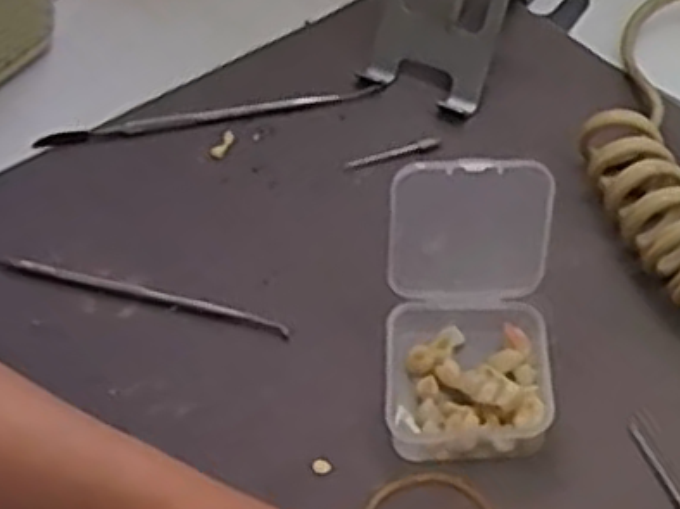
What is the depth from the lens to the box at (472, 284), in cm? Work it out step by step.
Edge pixels: (466, 158), (466, 460)
Real size parallel to the image plane ≈ 10.2 cm
Size in the image = 460 - 158 = 302 px
Focal length ≈ 1080 px
Depth = focal length × real size / size in the image = 1080 × 10.2 / 302 = 36.5 cm
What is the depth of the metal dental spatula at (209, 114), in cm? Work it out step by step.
Edge pixels: (32, 145), (384, 87)
Real size parallel to the image plane ≈ 16.6 cm
Size in the image = √((384 - 32)² + (145 - 87)²) = 357 px
Depth = focal length × real size / size in the image = 1080 × 16.6 / 357 = 50.2 cm
